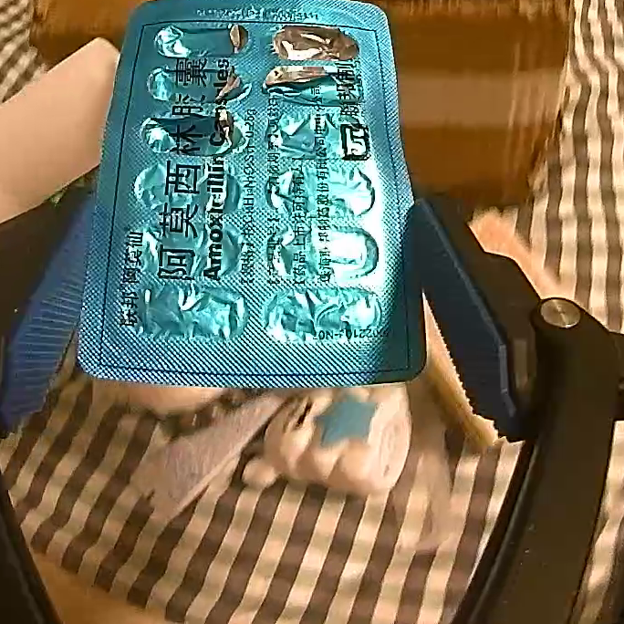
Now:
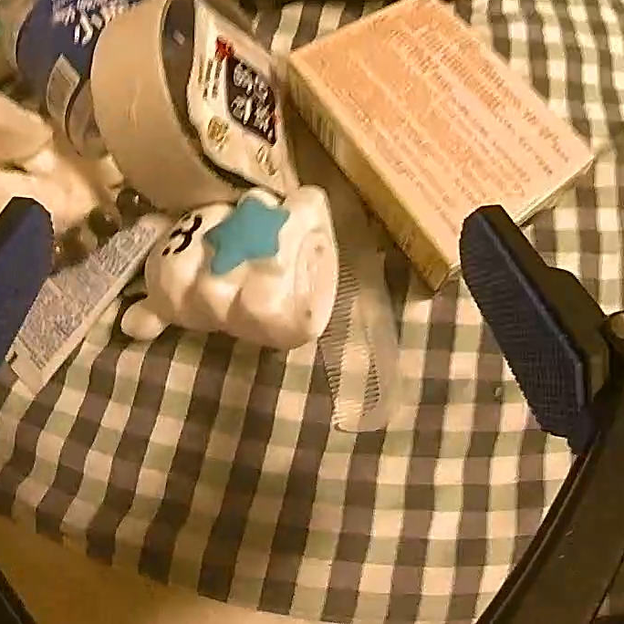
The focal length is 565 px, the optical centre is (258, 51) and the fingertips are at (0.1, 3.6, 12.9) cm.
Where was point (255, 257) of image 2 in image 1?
[352, 436]
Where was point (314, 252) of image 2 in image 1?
[393, 430]
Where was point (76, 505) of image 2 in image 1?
[197, 601]
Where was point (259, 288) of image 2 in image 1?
[354, 458]
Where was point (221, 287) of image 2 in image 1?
[326, 456]
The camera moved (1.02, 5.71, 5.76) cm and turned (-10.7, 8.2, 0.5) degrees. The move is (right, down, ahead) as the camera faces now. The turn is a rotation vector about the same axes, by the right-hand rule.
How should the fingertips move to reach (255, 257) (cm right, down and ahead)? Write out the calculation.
In image 1: (352, 436)
Lens distortion: too large to triangulate
Depth ≈ 15.2 cm
Right of the camera ≈ -0.1 cm
Down from the camera ≈ 5.8 cm
Offset = (right, down, depth) - fingertips = (-0.1, 5.8, 15.2) - (0.1, 3.6, 12.9) = (-0.2, 2.2, 2.3) cm
Would closing now pinch that exact spot? no
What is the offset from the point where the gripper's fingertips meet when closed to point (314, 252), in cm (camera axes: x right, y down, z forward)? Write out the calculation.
In image 1: (393, 430)
Lens distortion: too large to triangulate
Depth ≈ 16.0 cm
Right of the camera ≈ 1.7 cm
Down from the camera ≈ 6.0 cm
Offset = (right, down, depth) - fingertips = (1.7, 6.0, 16.0) - (0.1, 3.6, 12.9) = (1.6, 2.4, 3.1) cm
Would closing now pinch that exact spot? no
